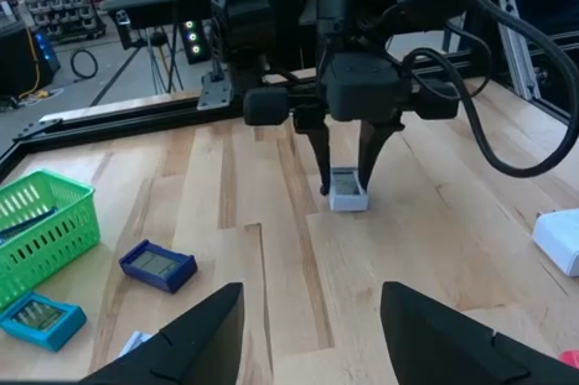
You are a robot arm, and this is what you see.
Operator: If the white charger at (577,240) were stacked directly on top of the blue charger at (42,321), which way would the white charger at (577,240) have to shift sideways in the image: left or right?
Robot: Left.
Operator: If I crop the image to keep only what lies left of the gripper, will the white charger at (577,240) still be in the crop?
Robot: No.
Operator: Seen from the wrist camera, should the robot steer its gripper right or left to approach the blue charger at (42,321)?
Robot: Left.
